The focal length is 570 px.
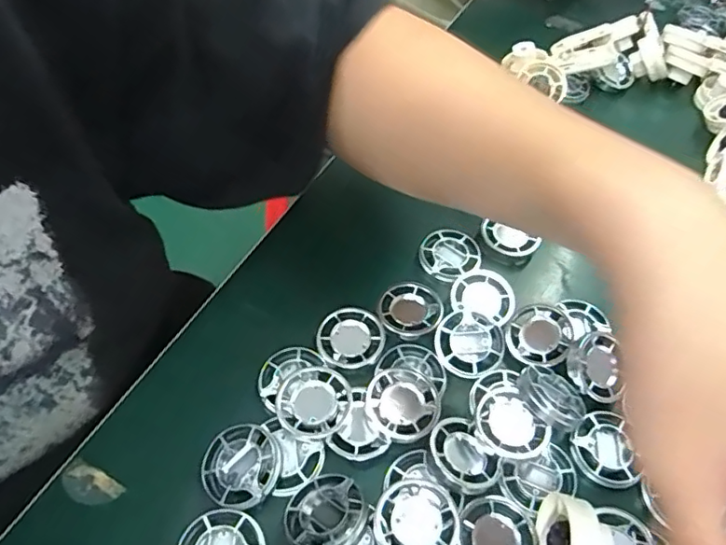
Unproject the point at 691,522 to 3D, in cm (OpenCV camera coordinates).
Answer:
(10.2, 7.7, 17.3)

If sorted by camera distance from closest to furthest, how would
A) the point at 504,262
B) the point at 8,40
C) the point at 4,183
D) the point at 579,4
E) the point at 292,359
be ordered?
1. the point at 8,40
2. the point at 4,183
3. the point at 292,359
4. the point at 504,262
5. the point at 579,4

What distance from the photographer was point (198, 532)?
26.4cm

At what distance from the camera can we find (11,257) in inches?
10.34

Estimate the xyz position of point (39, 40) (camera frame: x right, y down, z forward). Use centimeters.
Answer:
(-11.5, -8.3, 20.8)

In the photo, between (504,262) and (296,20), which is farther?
(504,262)

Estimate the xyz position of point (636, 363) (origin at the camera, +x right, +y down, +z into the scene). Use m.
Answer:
(0.088, 0.029, 0.180)

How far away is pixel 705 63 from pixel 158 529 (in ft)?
1.757

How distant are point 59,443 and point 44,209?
0.146 m

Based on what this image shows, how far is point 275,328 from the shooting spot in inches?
13.55

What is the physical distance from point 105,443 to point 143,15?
20.5 centimetres

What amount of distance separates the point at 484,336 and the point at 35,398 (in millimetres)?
250

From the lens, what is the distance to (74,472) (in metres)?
0.285

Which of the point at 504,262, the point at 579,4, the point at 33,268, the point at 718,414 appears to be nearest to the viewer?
the point at 718,414

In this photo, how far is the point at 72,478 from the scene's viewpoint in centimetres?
28.4

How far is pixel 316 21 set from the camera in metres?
0.276

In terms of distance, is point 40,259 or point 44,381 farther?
point 44,381

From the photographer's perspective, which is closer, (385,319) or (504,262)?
(385,319)

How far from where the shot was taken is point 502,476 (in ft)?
0.928

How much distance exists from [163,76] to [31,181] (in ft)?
0.243

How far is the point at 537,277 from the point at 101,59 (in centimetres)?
27.6

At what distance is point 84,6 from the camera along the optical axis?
20.8cm

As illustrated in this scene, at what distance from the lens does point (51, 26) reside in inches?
8.13
